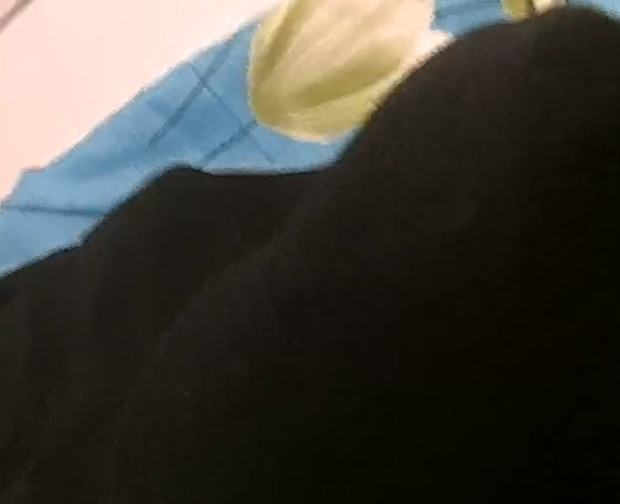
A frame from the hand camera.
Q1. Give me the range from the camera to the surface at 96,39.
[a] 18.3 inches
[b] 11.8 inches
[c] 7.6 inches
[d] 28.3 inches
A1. b

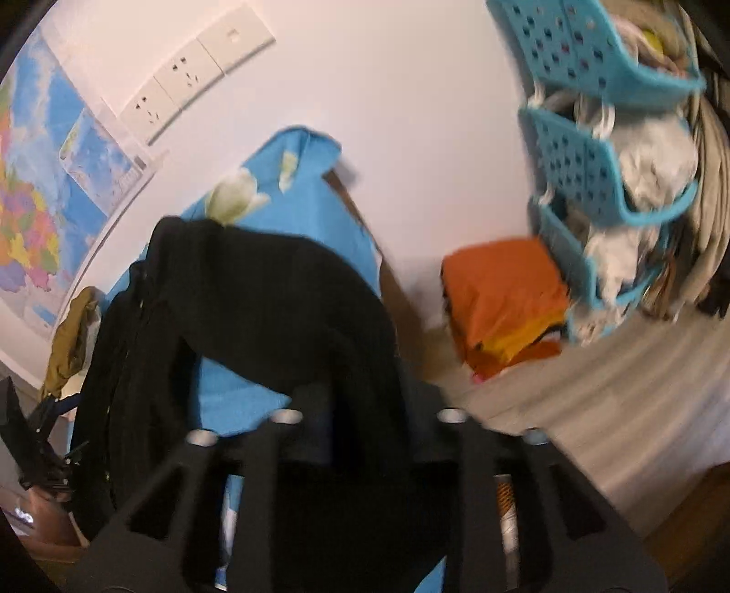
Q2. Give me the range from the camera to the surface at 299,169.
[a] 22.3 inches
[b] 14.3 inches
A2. b

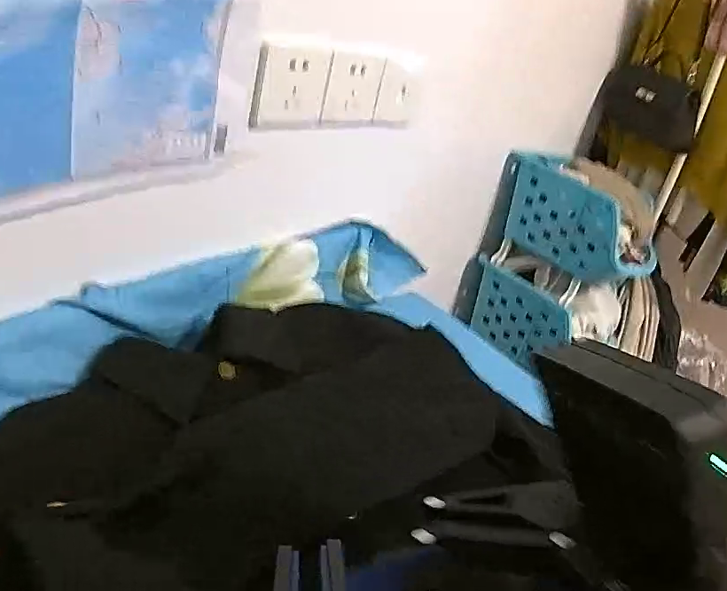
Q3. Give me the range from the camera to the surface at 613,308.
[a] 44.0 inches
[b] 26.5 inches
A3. a

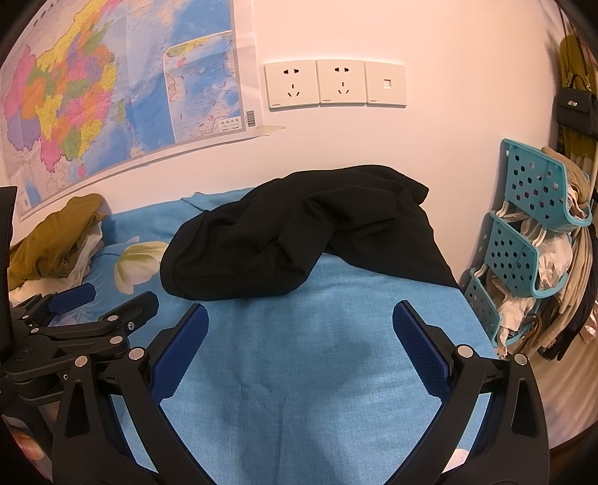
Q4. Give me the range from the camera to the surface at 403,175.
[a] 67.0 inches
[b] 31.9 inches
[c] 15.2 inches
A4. c

